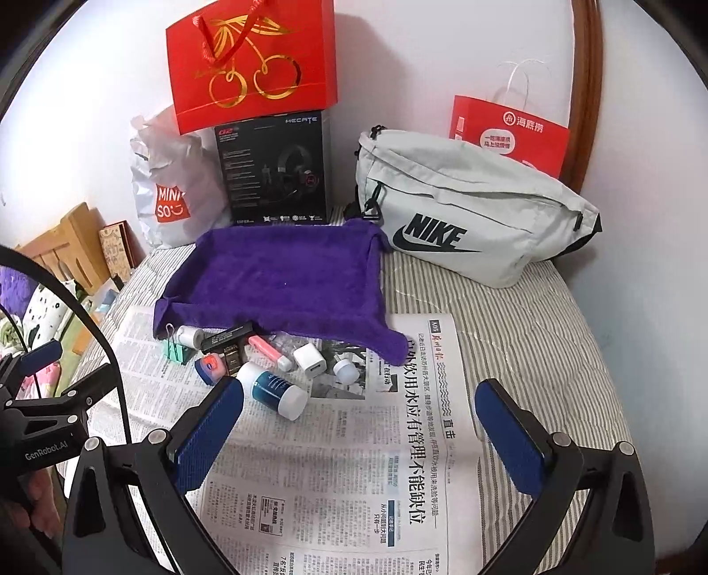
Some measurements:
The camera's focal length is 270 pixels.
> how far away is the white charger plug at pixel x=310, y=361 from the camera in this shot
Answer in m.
0.290
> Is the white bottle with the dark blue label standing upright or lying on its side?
Lying on its side
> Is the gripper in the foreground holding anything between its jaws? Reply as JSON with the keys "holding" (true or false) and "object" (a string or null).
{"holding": false, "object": null}
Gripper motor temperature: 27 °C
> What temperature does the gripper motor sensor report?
27 °C
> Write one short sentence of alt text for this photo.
Robot grippers reach toward a table with a purple cloth, small items on newspaper, and several bags.
